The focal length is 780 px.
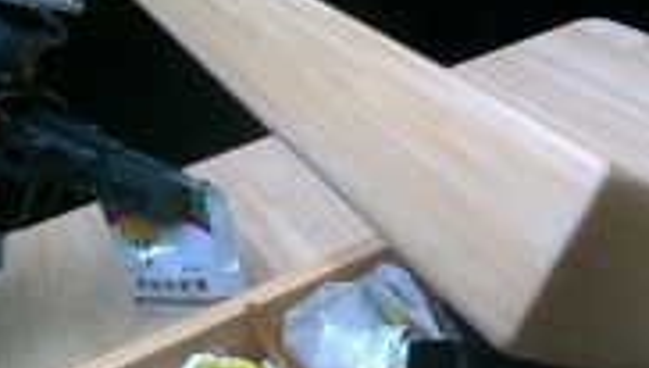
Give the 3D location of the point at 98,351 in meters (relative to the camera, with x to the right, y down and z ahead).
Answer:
(-0.115, 0.088, 0.420)

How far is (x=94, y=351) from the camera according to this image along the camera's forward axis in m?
0.420

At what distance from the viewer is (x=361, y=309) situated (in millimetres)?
295

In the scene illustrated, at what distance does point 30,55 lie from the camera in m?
0.409

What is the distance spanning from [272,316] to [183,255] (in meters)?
0.115

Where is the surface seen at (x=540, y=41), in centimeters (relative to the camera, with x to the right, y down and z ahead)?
(18.0, -11.9, 63.4)

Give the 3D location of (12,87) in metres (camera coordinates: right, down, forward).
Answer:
(-0.147, -0.045, 0.406)

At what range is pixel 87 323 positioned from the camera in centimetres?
44.2

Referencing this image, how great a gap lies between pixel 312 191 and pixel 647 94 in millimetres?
243

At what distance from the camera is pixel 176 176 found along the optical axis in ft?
1.316

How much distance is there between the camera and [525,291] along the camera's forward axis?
49 millimetres

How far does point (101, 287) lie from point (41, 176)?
0.107 meters

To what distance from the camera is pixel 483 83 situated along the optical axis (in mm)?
587

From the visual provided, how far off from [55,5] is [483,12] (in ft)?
3.335

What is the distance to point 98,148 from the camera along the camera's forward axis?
1.336ft

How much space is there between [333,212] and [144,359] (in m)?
0.208

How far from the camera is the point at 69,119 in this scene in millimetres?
421
